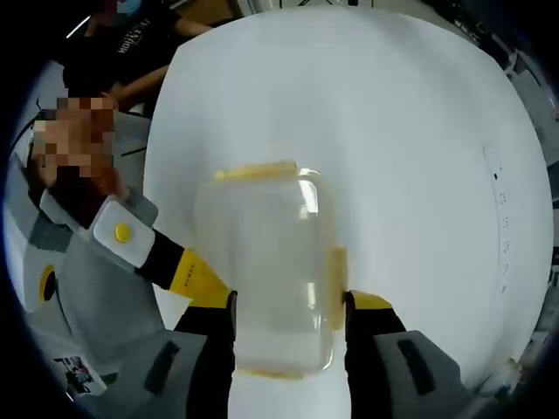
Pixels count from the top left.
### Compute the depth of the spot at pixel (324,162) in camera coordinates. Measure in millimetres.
That's 194 mm.

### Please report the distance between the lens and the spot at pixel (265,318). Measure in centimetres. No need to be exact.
18 cm from the camera.

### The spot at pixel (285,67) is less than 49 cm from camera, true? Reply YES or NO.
YES

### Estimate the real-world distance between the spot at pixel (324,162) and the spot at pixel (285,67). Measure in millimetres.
About 168 mm apart.

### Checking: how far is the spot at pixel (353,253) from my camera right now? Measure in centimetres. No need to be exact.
That's 18 cm.

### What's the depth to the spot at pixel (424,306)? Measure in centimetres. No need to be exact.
16 cm from the camera.

